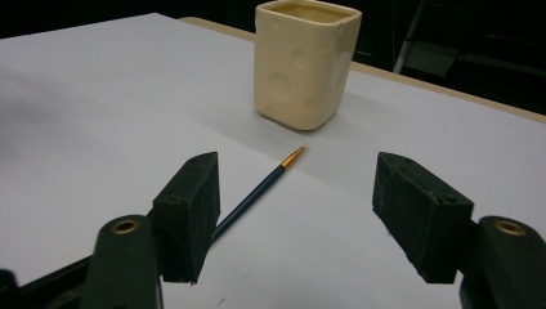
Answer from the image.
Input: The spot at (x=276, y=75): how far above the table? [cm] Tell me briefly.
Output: It's 5.4 centimetres up.
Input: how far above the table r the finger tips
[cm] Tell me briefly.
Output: The drop is 8.9 centimetres.
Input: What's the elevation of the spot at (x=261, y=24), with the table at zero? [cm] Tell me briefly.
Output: It's 9.6 centimetres up.
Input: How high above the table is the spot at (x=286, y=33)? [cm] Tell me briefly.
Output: Its height is 9.5 centimetres.
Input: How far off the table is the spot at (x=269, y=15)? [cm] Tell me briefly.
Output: It's 10.5 centimetres up.
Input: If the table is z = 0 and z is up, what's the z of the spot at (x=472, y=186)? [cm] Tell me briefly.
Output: It's 0.0 centimetres up.
